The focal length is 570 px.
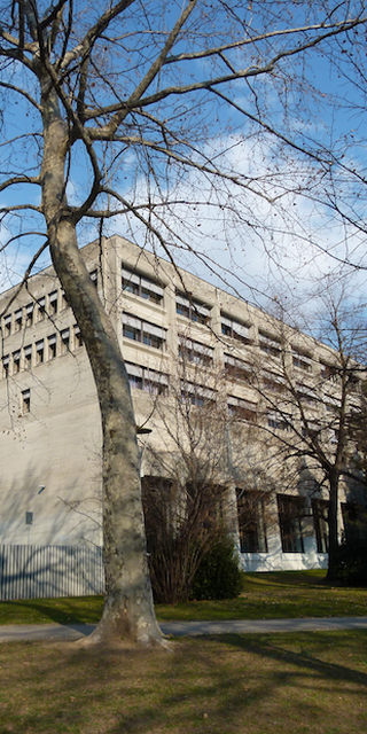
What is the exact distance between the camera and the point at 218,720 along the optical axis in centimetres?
435

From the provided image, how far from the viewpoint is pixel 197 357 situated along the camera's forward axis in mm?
22031

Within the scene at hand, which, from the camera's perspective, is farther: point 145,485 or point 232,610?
point 145,485

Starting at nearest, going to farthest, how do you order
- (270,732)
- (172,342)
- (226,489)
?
(270,732) < (226,489) < (172,342)

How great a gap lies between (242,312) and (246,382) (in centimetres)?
1334

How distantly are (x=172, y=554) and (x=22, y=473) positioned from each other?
19.9 m

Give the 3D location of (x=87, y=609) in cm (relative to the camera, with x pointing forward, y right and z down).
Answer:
(1312, -221, 559)

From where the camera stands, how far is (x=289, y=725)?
4.30 m

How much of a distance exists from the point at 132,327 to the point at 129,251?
3.97m

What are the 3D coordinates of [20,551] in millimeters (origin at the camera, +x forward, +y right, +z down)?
(19766, -5675, 6392)

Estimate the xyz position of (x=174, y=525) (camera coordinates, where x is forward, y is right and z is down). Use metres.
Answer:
(14.59, -0.22, 4.07)

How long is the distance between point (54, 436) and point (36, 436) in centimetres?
184

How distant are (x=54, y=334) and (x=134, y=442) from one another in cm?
2632

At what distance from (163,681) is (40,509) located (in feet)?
84.4

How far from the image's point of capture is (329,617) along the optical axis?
10.5 meters

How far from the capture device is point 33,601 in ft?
56.3

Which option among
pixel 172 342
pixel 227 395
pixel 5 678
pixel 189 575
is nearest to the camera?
pixel 5 678

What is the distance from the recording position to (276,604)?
13.0 m

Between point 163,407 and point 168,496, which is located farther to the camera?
point 163,407

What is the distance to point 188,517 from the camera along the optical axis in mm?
14320

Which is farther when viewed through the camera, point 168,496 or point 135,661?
point 168,496

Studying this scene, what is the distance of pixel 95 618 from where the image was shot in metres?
10.8

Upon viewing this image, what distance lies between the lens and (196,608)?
39.7 feet
